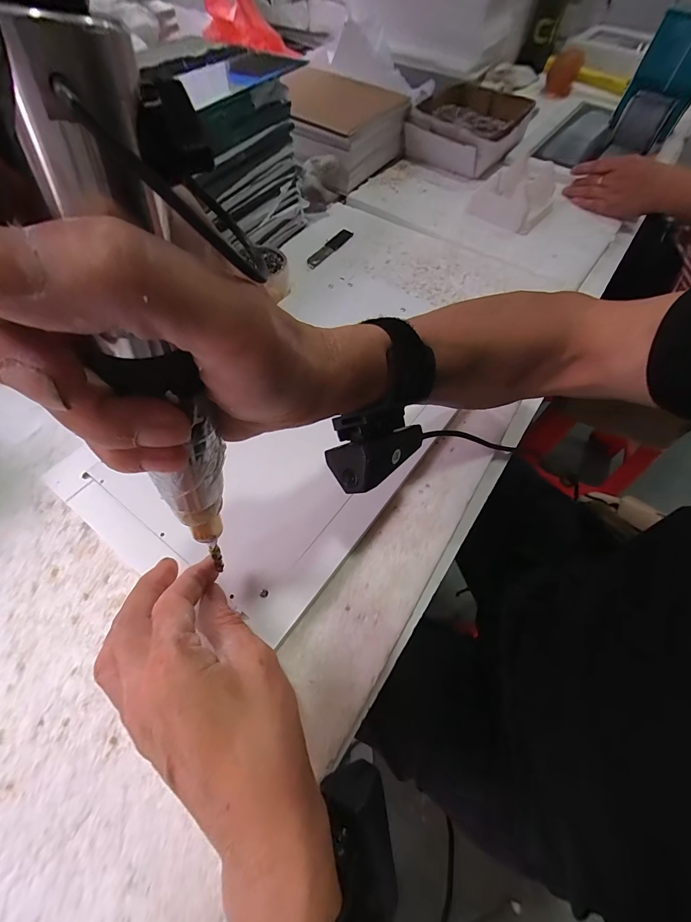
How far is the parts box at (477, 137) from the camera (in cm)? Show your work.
Endpoints: (411, 108), (519, 143)
Physical span ~ 20.8 cm
Span in the image = sqrt((519 - 411)**2 + (143 - 108)**2) = 114 px
Focal length ~ 370 px
Depth = focal length * physical span / span in the image = 370 * 20.8 / 114 = 67.5 cm
